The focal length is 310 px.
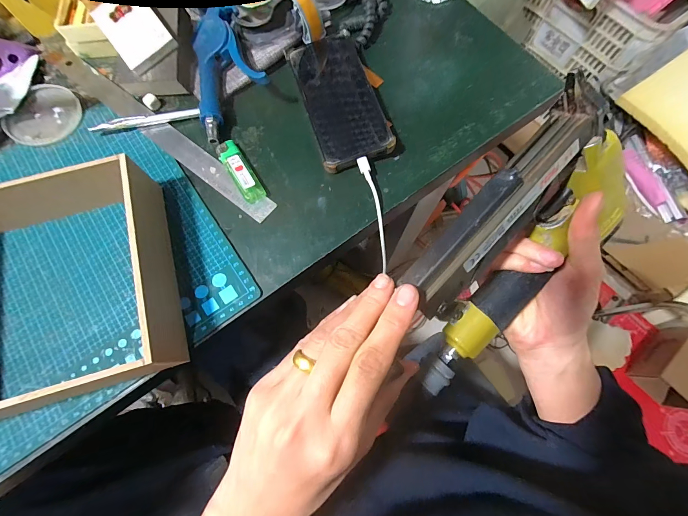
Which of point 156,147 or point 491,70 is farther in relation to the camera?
point 491,70

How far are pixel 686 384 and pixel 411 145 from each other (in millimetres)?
1072

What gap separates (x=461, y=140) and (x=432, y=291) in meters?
0.24

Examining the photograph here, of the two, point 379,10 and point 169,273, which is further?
point 379,10

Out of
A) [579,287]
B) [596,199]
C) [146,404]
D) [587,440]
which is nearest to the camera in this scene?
[596,199]

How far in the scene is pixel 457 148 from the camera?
341mm

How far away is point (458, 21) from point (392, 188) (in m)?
0.26

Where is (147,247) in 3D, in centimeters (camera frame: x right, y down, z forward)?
(-16.5, -0.9, 26.1)

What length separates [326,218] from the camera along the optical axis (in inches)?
12.49

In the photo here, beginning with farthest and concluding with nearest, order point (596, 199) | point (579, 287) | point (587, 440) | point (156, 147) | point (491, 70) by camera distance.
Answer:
point (491, 70)
point (156, 147)
point (587, 440)
point (579, 287)
point (596, 199)

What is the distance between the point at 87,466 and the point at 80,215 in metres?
0.42

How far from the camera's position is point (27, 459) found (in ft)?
0.84

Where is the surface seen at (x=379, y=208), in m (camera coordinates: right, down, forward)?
(0.036, -0.050, 0.314)

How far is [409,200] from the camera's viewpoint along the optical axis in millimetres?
323

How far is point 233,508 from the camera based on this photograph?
0.573 feet

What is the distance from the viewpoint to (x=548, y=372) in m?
0.26

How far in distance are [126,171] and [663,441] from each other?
1.38 metres

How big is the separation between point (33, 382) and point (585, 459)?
18.25 inches

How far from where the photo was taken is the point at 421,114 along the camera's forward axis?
0.35 metres

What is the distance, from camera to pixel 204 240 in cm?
30.5

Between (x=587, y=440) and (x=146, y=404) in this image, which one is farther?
(x=146, y=404)

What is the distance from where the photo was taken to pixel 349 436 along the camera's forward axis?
146 mm

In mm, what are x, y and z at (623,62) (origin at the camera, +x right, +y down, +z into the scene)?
(730, -512, 811)
